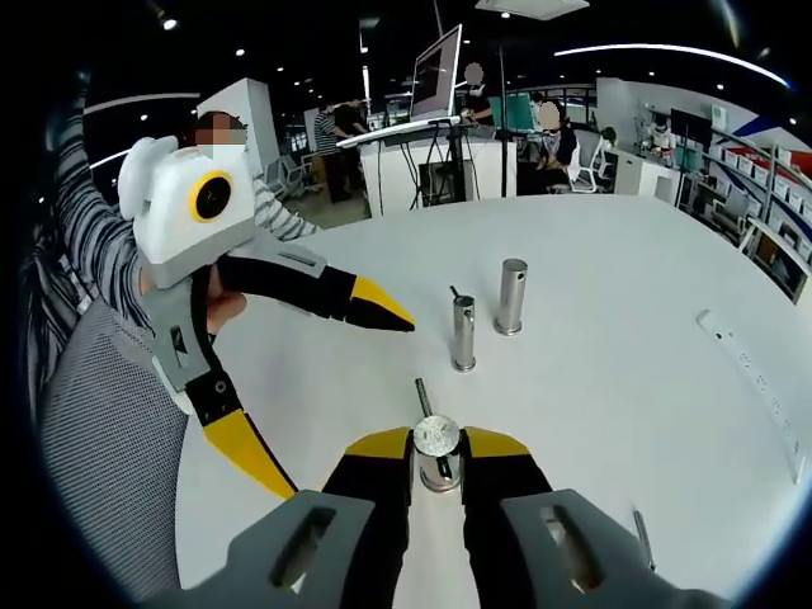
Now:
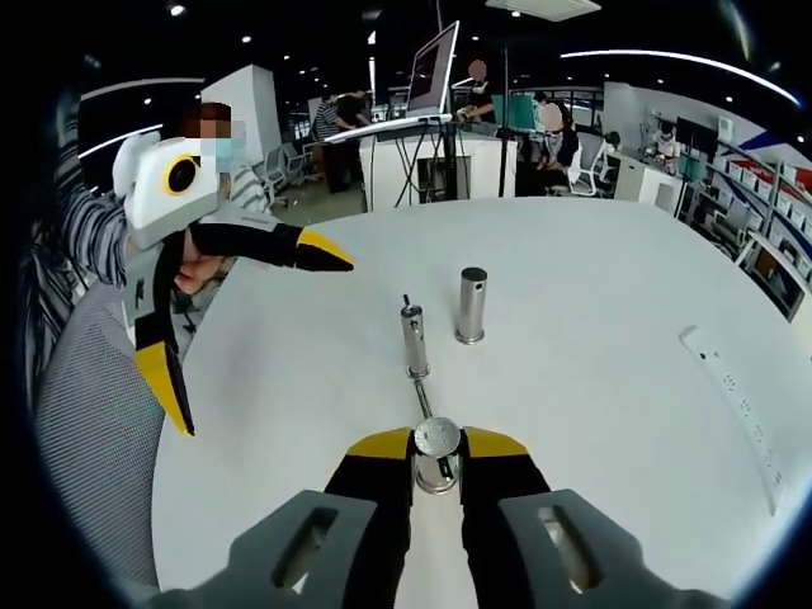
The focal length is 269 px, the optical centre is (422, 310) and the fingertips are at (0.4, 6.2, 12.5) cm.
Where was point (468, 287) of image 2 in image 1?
[510, 277]
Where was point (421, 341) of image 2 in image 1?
[471, 332]
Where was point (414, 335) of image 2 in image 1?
[466, 325]
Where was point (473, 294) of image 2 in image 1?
[514, 285]
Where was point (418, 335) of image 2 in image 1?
[470, 325]
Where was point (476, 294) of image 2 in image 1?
[517, 285]
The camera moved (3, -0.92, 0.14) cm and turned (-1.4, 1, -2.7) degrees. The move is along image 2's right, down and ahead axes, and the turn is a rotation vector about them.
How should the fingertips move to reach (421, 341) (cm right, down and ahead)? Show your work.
Match in image 1: (471, 332)
Lens distortion: small
With the camera's turn undone = (471, 332) rotated by (1.4, -1, 2.7) degrees = (465, 328)
Shift in x = 465 - 421 = 44 px
Pixels from centre = 465 - 422 = 43 px
Depth = (focal length × move right - pixels from centre × move ahead) / shift = (269 × 3 - 43 × 0.14) / 44 = (807 - 6.02) / 44 = 800.98 / 44 = 18.2 cm
Right of the camera = (x - centre x) × depth / focal length = (421 - 422) × 18.2 / 269 = -0.1 cm
Down from the camera = (y - centre y) × depth / focal length = (341 - 310) × 18.2 / 269 = 2.1 cm
Offset = (right, down, depth) - fingertips = (-0.1, 2.1, 18.2) - (0.4, 6.2, 12.5) = (-0.5, -4.1, 5.7) cm
Would the fingertips close on that exact spot? no
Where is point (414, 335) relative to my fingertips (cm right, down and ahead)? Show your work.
Match in image 1: (466, 325)
Lens distortion: small
With the camera's turn undone = (466, 325) rotated by (1.4, -1, 2.7) degrees = (461, 320)
Shift in x = 461 - 414 = 47 px
Pixels from centre = 461 - 422 = 39 px
Depth = (focal length × move right - pixels from centre × move ahead) / shift = (269 × 3 - 39 × 0.14) / 47 = (807 - 5.46) / 47 = 801.54 / 47 = 17.1 cm
Right of the camera = (x - centre x) × depth / focal length = (414 - 422) × 17.1 / 269 = -0.5 cm
Down from the camera = (y - centre y) × depth / focal length = (335 - 310) × 17.1 / 269 = 1.6 cm
Offset = (right, down, depth) - fingertips = (-0.5, 1.6, 17.1) - (0.4, 6.2, 12.5) = (-0.9, -4.6, 4.6) cm
Would the fingertips close on that exact spot? no
